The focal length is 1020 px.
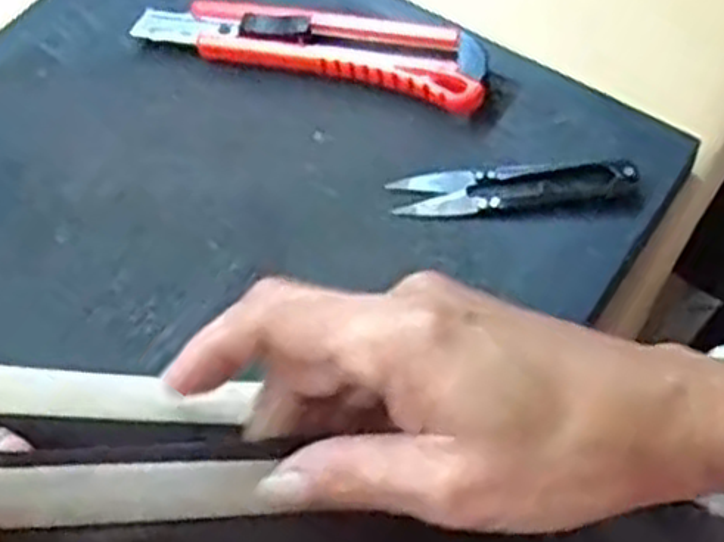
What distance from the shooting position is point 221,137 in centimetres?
44.6

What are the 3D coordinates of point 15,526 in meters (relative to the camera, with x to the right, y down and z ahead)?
(-0.082, 0.061, 0.249)

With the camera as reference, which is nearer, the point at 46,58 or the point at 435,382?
the point at 435,382

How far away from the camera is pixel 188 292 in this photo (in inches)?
15.90

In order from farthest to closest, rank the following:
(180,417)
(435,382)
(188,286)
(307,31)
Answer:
(307,31) → (188,286) → (180,417) → (435,382)

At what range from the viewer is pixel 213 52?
45.6 centimetres

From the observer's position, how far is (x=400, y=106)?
44.8 cm

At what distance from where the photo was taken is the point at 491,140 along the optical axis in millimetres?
436

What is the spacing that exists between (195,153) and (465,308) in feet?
0.716

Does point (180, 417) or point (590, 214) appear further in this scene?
point (590, 214)

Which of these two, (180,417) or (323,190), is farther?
(323,190)

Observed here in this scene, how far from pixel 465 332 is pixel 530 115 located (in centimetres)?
21.6

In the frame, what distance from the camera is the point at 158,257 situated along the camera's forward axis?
1.356ft

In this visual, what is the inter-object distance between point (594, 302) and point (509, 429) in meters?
0.180

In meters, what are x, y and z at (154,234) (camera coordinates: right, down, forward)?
(-0.083, -0.014, 0.419)

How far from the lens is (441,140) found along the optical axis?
0.437 m

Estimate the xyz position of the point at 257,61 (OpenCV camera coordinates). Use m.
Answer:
(-0.045, -0.092, 0.453)

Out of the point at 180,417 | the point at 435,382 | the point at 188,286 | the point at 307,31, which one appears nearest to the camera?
the point at 435,382

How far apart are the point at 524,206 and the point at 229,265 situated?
0.121 metres

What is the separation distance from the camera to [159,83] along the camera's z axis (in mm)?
464

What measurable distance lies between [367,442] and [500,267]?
162 millimetres

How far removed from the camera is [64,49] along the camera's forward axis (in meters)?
0.473

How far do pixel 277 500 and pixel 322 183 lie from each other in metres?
0.185
